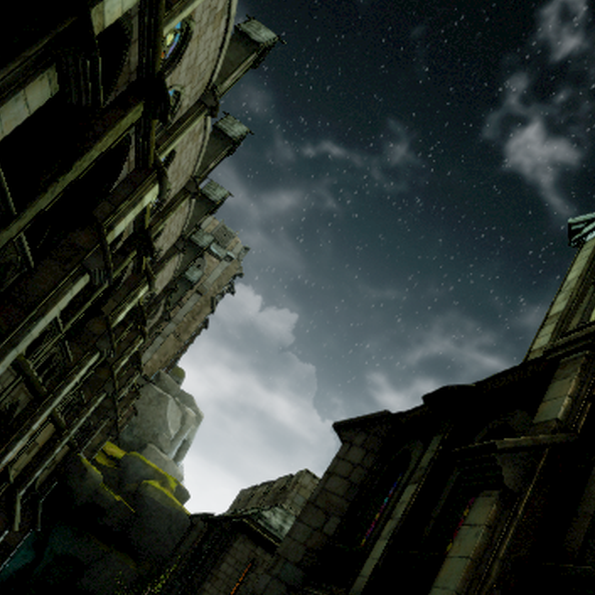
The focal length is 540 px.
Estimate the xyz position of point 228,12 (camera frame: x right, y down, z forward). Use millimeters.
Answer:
(-2593, -9853, 20237)

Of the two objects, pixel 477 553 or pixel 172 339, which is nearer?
pixel 477 553

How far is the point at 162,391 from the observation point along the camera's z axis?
142 ft

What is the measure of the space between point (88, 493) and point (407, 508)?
83.6 feet

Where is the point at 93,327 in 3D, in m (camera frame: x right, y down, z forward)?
(-6.90, 1.08, 17.51)

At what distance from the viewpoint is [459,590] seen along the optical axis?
4572 millimetres

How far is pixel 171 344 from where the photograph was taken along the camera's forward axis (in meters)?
46.4

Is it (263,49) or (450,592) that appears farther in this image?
(263,49)

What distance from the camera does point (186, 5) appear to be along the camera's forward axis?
53.5 feet

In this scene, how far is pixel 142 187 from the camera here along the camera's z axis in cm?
1338

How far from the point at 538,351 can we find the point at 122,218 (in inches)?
374

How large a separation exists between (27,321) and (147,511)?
24406 mm

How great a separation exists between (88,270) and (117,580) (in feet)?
77.4

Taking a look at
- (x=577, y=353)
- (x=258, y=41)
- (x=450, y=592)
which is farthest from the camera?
(x=258, y=41)

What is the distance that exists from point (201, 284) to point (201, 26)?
31817 millimetres

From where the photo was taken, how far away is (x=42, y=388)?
51.2 feet

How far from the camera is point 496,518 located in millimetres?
4942

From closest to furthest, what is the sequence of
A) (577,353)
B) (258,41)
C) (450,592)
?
(450,592) < (577,353) < (258,41)

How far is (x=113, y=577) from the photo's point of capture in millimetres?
27944

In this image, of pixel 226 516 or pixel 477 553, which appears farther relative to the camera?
pixel 226 516

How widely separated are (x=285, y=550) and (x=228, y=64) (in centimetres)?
2026

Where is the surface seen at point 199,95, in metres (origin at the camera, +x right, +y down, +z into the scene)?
(-4.08, -7.94, 22.51)

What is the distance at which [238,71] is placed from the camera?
24338mm
